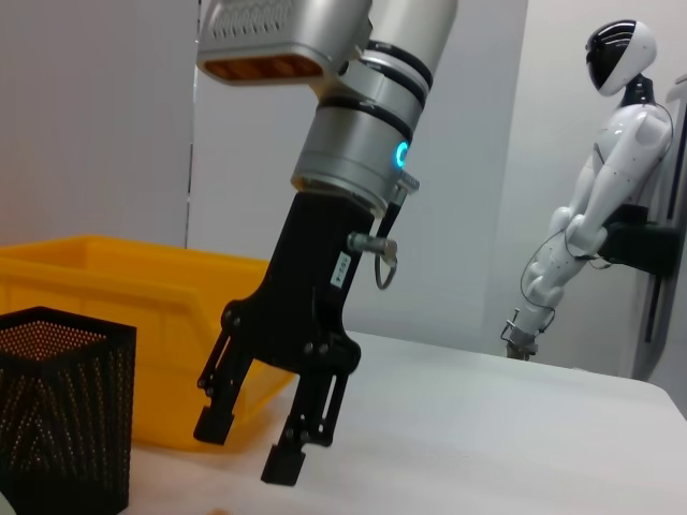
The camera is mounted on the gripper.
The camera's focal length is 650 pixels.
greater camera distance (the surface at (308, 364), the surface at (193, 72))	the surface at (193, 72)
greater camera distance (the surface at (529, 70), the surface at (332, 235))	the surface at (529, 70)
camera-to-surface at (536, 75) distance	246.6 cm
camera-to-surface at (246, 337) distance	34.0 cm
